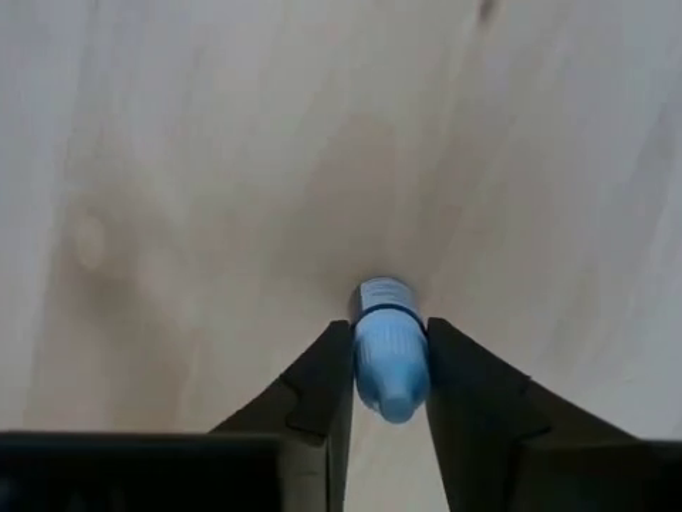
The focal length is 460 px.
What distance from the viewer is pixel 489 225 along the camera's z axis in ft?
0.405

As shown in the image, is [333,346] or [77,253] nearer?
[333,346]

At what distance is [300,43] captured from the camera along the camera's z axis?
112 mm

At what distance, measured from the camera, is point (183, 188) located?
0.121 metres

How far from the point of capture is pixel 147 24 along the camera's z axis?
4.37 inches

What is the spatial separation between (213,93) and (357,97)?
3.6cm

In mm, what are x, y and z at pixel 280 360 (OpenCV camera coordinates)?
(-18, 30, 133)

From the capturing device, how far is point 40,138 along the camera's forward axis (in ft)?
0.387

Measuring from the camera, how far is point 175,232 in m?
0.124

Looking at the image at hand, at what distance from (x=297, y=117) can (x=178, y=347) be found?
2.89 inches

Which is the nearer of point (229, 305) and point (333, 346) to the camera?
point (333, 346)

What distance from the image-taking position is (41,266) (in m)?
0.127

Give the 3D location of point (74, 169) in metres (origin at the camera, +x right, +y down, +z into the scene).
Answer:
(-0.071, -0.023, 0.120)

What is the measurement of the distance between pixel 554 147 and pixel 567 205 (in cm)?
1.6

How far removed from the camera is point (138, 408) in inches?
5.43

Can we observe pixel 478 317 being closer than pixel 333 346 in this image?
No

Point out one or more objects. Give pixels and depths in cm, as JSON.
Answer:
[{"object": "tiny food coloring bottle", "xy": [387, 349], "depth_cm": 9.1}]

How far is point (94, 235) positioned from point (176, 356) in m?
0.041
